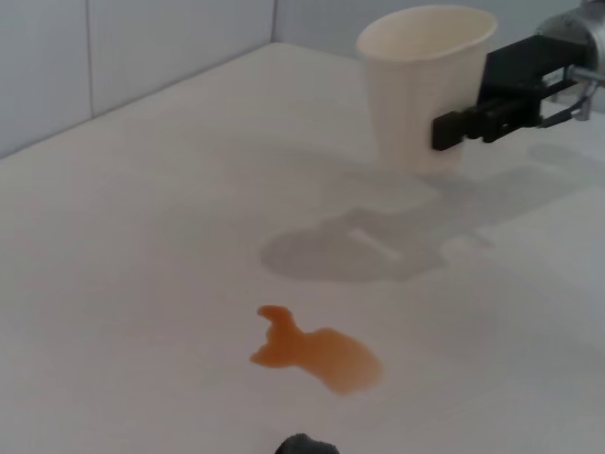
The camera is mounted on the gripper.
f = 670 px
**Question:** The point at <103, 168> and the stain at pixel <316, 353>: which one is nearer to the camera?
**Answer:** The stain at pixel <316, 353>.

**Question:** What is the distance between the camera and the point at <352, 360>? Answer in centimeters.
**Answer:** 39.8 cm.

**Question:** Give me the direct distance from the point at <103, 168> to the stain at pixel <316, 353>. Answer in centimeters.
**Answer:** 27.5 cm.

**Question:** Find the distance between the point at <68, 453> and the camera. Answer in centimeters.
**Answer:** 31.9 cm.

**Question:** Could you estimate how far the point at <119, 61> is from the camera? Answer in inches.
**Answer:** 25.9 in.

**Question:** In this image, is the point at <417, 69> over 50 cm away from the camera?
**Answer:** No.

